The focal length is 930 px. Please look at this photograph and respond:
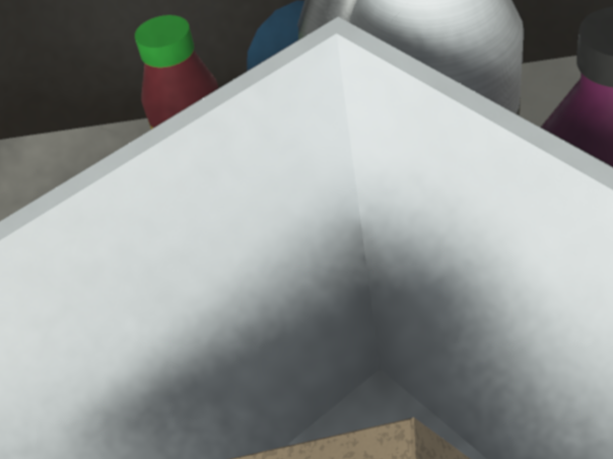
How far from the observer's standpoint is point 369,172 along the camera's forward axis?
1.268 ft

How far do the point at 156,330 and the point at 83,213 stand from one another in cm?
7.2

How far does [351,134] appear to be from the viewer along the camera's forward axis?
380mm

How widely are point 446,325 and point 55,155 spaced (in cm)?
36.4

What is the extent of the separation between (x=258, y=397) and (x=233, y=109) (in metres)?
0.161

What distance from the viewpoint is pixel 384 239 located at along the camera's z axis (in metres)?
0.411

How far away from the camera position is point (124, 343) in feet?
1.168

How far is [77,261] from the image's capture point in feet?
1.047

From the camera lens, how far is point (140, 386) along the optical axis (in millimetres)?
376

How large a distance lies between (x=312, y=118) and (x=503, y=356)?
0.415 ft

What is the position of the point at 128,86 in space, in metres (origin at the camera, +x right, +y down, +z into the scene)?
(-0.167, -0.134, 0.880)

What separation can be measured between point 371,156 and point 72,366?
0.465 feet

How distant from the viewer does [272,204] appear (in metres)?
0.372

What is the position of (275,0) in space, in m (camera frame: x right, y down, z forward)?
(-0.027, -0.202, 0.824)

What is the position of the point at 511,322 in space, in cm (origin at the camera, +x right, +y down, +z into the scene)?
(8.0, 3.7, 36.4)

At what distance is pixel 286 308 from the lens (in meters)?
0.415

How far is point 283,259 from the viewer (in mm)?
396
